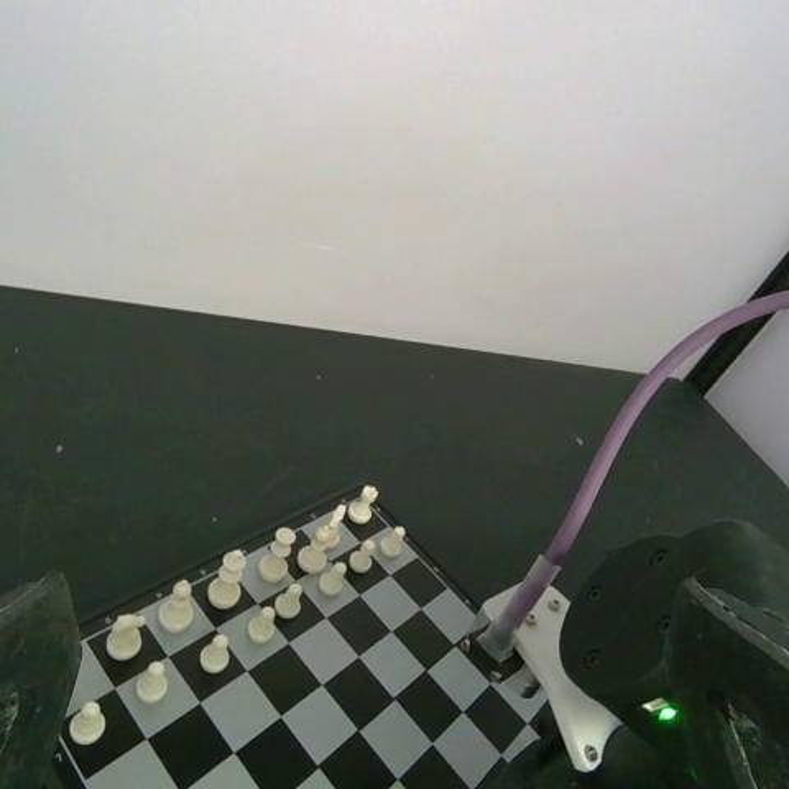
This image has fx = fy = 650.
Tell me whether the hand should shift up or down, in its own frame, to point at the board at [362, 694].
You'd move down.
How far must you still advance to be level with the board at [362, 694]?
The board at [362, 694] is 0.192 m ahead.
